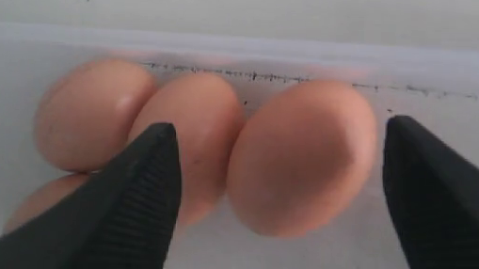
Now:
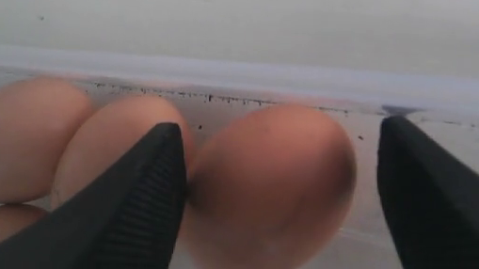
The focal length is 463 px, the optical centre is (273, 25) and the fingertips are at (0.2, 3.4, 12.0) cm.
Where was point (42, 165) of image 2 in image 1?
[111, 137]
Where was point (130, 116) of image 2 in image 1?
[183, 94]
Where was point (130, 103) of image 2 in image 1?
[185, 82]
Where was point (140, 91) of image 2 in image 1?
[191, 71]
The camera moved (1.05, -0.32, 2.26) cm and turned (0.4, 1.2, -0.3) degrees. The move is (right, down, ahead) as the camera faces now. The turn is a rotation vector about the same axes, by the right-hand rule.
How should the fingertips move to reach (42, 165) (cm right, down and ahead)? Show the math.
Same point in image 1: (111, 137)
Lens distortion: small
With the camera's turn undone = (111, 137) rotated by (-0.4, -1.2, 0.3) degrees = (99, 140)
Parallax in x = 99 - 42 = 57 px
Pixels from centre = 99 - 273 = -174 px
Depth = (focal length * move right - pixels from centre * move ahead) / parallax = (463 * 1.05 - (-174) * 2.26) / 57 = (486.15 - (-393.24)) / 57 = 879.39 / 57 = 15.4 cm
Right of the camera = (x - centre x) * depth / focal length = (42 - 273) * 15.4 / 463 = -7.7 cm
Down from the camera = (y - centre y) * depth / focal length = (165 - 25) * 15.4 / 463 = 4.7 cm
From the fingertips = (right, down, depth) - fingertips = (-7.7, 4.7, 15.4) - (0.2, 3.4, 12.0) = (-7.9, 1.3, 3.4) cm
Between the fingers? no
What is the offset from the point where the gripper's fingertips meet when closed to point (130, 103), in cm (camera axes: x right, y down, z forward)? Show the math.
Same point in image 1: (185, 82)
Lens distortion: small
With the camera's turn undone = (185, 82) rotated by (-0.4, -1.2, 0.3) degrees = (175, 85)
Parallax in x = 175 - 130 = 45 px
Pixels from centre = 175 - 273 = -98 px
Depth = (focal length * move right - pixels from centre * move ahead) / parallax = (463 * 1.05 - (-98) * 2.26) / 45 = (486.15 - (-221.48)) / 45 = 707.63 / 45 = 15.7 cm
Right of the camera = (x - centre x) * depth / focal length = (130 - 273) * 15.7 / 463 = -4.8 cm
Down from the camera = (y - centre y) * depth / focal length = (103 - 25) * 15.7 / 463 = 2.6 cm
From the fingertips = (right, down, depth) - fingertips = (-4.8, 2.6, 15.7) - (0.2, 3.4, 12.0) = (-5.0, -0.8, 3.7) cm
Between the fingers? no
